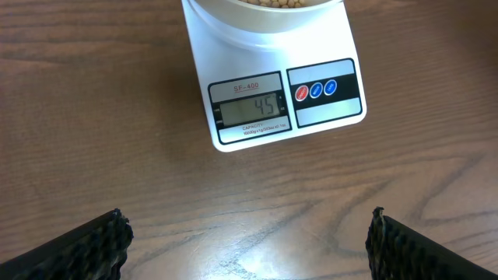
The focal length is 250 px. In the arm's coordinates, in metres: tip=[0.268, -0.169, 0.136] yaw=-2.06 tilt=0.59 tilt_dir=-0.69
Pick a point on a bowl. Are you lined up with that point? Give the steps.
Bowl: pixel (257, 19)
Spot straight below the gripper: (229, 194)
Error right in the image: about 0.012 m
Error up in the image: about 0.121 m
Image right, in the arm's axes = (cos(yaw), sin(yaw)) = (cos(-2.06), sin(-2.06)) = (-0.470, -0.883)
Image up, in the arm's axes = (-sin(yaw), cos(yaw)) = (0.883, -0.470)
Move = error right * image right + error up * image up = 0.012 * (-0.470, -0.883) + 0.121 * (0.883, -0.470) = (0.101, -0.067) m
Goal = tip + move = (0.268, -0.169) + (0.101, -0.067) = (0.369, -0.236) m
Distance to move = sqrt(0.101^2 + (-0.067)^2) = 0.121 m
Lined up (within 0.02 m)? 0.121 >= 0.02, so no
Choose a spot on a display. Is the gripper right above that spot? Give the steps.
Display: pixel (254, 108)
Spot straight below the gripper: (229, 194)
Error right in the image: about 0.021 m
Error up in the image: about 0.078 m
Image right, in the arm's axes = (cos(yaw), sin(yaw)) = (cos(-2.06), sin(-2.06)) = (-0.470, -0.883)
Image up, in the arm's axes = (-sin(yaw), cos(yaw)) = (0.883, -0.470)
Move = error right * image right + error up * image up = 0.021 * (-0.470, -0.883) + 0.078 * (0.883, -0.470) = (0.059, -0.055) m
Goal = tip + move = (0.268, -0.169) + (0.059, -0.055) = (0.327, -0.224) m
Distance to move = sqrt(0.059^2 + (-0.055)^2) = 0.081 m
Lined up (within 0.02 m)? 0.081 >= 0.02, so no
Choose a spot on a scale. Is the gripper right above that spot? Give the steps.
Scale: pixel (281, 82)
Spot straight below the gripper: (229, 194)
Error right in the image: about 0.044 m
Error up in the image: about 0.102 m
Image right, in the arm's axes = (cos(yaw), sin(yaw)) = (cos(-2.06), sin(-2.06)) = (-0.470, -0.883)
Image up, in the arm's axes = (-sin(yaw), cos(yaw)) = (0.883, -0.470)
Move = error right * image right + error up * image up = 0.044 * (-0.470, -0.883) + 0.102 * (0.883, -0.470) = (0.069, -0.087) m
Goal = tip + move = (0.268, -0.169) + (0.069, -0.087) = (0.337, -0.256) m
Distance to move = sqrt(0.069^2 + (-0.087)^2) = 0.111 m
Lined up (within 0.02 m)? 0.111 >= 0.02, so no
